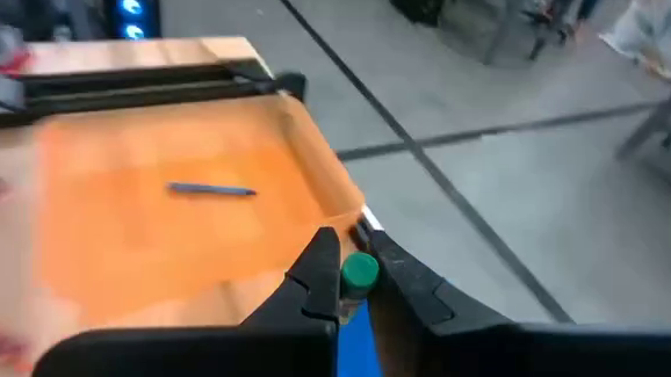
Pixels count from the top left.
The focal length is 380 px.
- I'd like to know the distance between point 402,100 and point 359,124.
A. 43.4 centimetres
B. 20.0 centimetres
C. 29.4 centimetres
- A.
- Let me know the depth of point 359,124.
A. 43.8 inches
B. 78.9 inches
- B.
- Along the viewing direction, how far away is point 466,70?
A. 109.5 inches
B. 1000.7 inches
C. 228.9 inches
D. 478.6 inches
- A.
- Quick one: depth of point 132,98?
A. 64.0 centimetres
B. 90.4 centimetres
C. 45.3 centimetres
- C.
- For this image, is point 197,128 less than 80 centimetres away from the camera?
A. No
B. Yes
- B.
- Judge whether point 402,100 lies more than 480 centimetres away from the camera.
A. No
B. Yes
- A.
